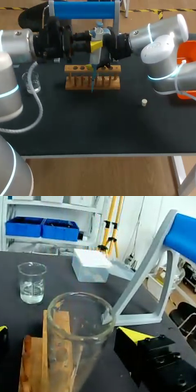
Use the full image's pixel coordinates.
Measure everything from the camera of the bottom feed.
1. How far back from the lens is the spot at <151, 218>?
2.348 metres.
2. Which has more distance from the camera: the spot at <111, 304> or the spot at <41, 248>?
The farther one is the spot at <41, 248>.
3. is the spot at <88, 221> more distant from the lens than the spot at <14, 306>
yes
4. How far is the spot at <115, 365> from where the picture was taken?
About 0.259 metres from the camera.
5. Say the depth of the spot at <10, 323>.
0.264 metres or so.
